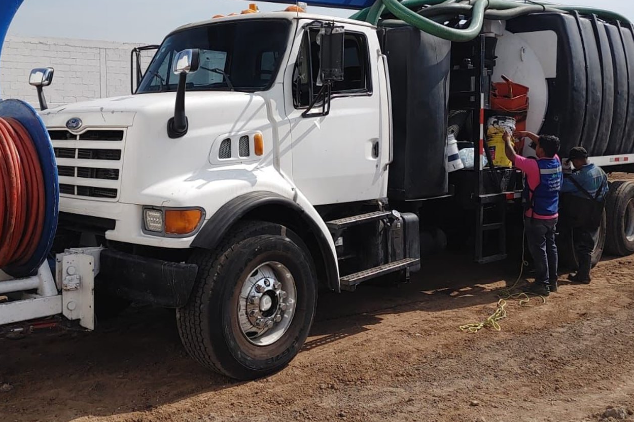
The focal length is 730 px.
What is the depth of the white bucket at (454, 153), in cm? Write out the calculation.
Edges: (448, 133), (458, 170)
Physical span ≈ 38.7 cm
Span in the image = √((458 − 448)² + (170 − 133)²) = 38 px
Depth = focal length × physical span ÷ span in the image = 730 × 38.7 ÷ 38 = 743.4 cm
